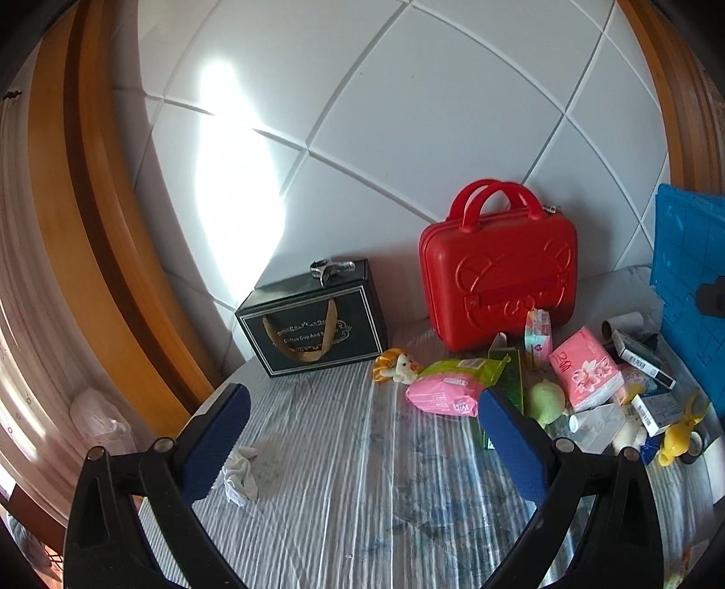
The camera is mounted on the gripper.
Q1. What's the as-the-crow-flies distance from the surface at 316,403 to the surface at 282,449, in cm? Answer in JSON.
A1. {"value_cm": 11.4}

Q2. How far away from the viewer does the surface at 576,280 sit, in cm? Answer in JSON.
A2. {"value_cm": 40.3}

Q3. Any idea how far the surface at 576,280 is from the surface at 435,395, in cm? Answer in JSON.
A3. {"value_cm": 34.3}

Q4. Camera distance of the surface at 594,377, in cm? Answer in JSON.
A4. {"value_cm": 27.7}

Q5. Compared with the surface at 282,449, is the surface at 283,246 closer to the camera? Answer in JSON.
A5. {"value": false}

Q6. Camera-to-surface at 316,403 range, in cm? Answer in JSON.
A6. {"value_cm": 50.2}

